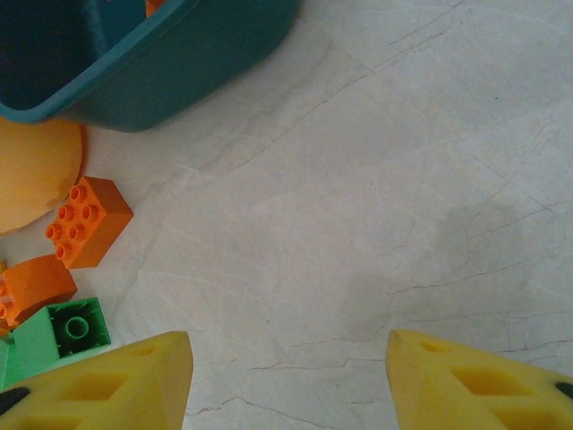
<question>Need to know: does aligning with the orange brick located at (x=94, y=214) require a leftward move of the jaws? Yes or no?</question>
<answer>Yes.</answer>
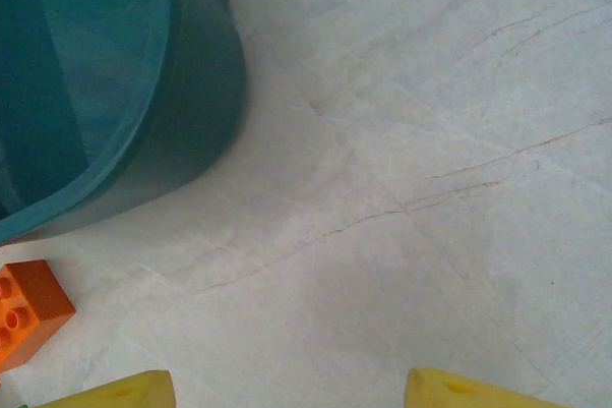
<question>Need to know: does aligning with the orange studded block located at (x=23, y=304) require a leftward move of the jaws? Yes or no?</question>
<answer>Yes.</answer>
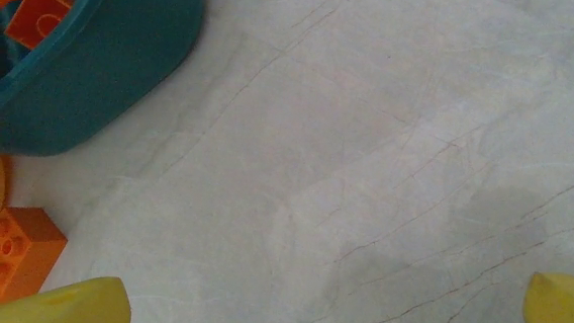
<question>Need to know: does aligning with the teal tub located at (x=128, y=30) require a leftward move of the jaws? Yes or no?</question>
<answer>Yes.</answer>
